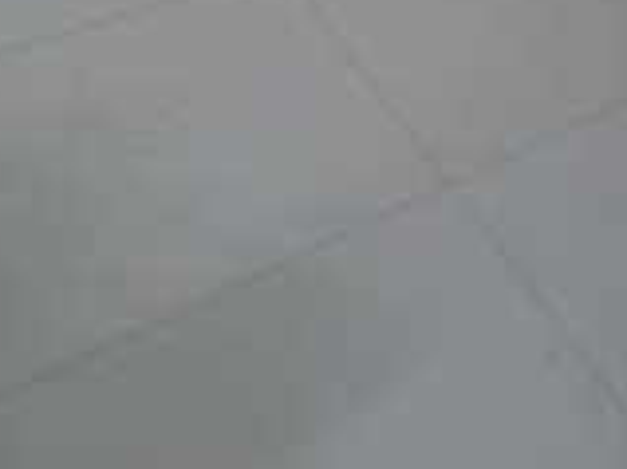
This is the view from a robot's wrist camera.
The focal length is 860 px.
point <321, 88> depth (millimetres) ... 259
distance from point <522, 238> to point <297, 238> (millimetres) ... 66
measured depth of point <151, 214> (millimetres) ... 223
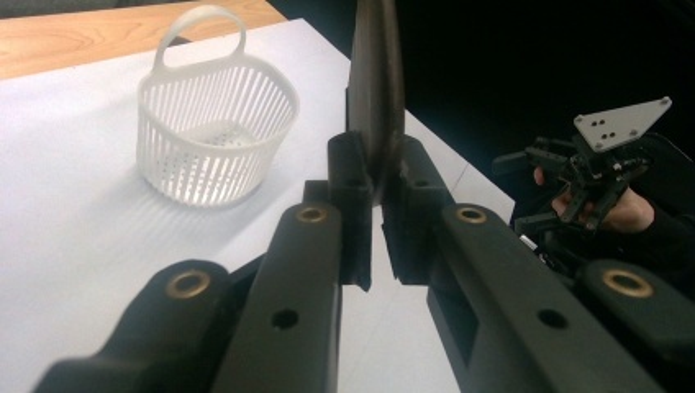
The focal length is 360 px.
point <136, 212> depth (millimetres) ... 296
distance from point <136, 212> to point <227, 45> (millimetres) ... 294
measured depth of point <227, 45> (millimetres) ... 489
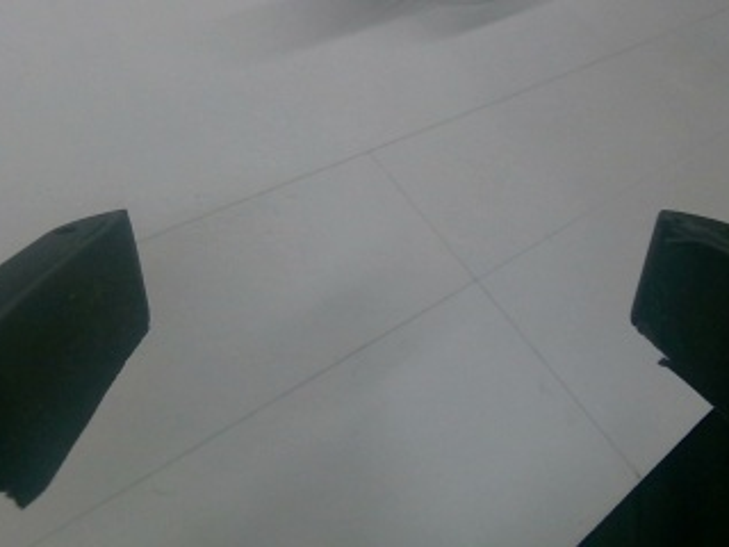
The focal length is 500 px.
point <661, 397> depth (millimetres) ... 227
distance from point <283, 60> to point <222, 347> (millimetres) ... 187
measured depth of point <222, 347> (millimetres) ... 202
